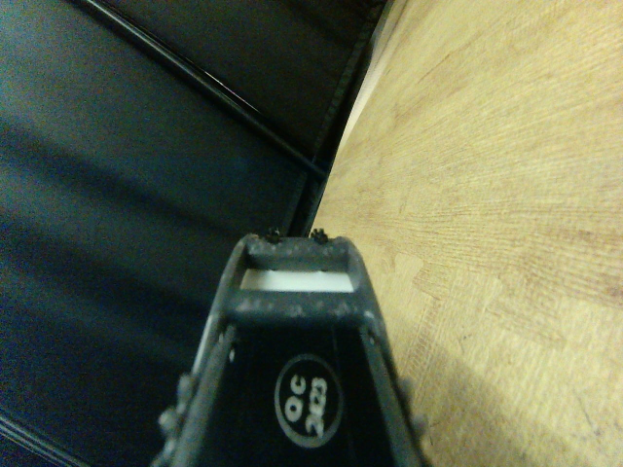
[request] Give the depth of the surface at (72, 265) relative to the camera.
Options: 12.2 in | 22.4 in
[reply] 22.4 in
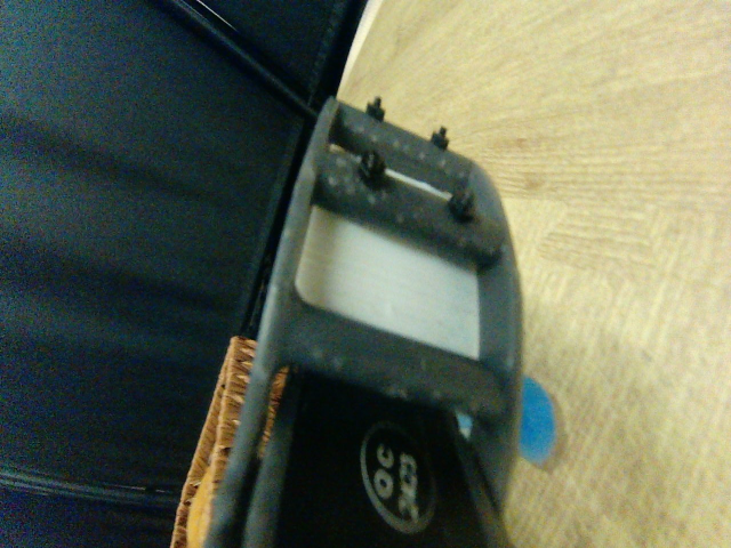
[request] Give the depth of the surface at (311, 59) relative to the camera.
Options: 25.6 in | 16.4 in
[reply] 25.6 in
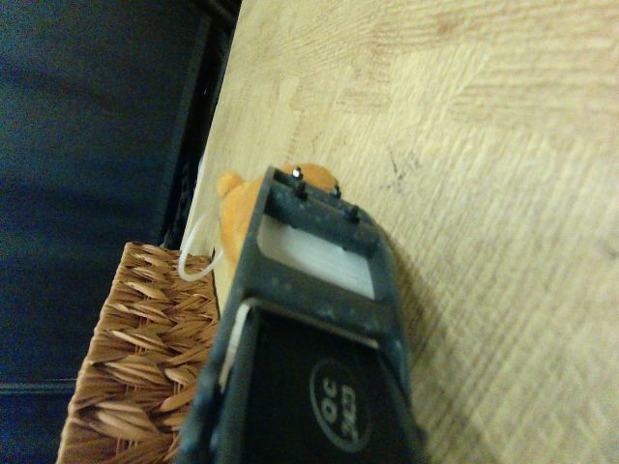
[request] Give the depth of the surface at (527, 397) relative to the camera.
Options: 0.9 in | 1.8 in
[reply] 1.8 in
